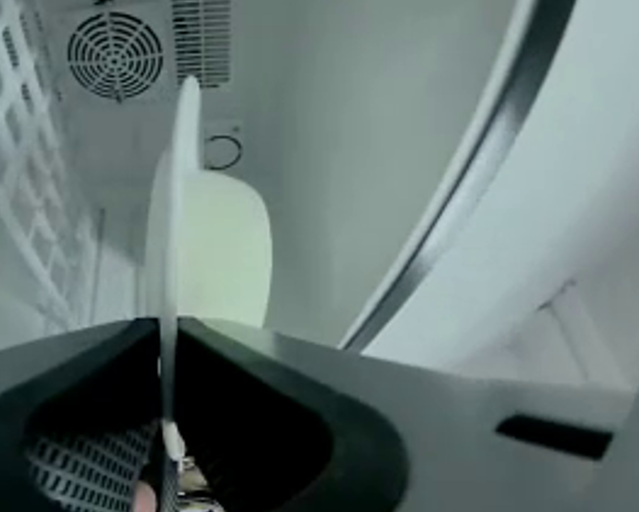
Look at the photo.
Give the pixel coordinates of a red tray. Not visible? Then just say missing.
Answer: missing
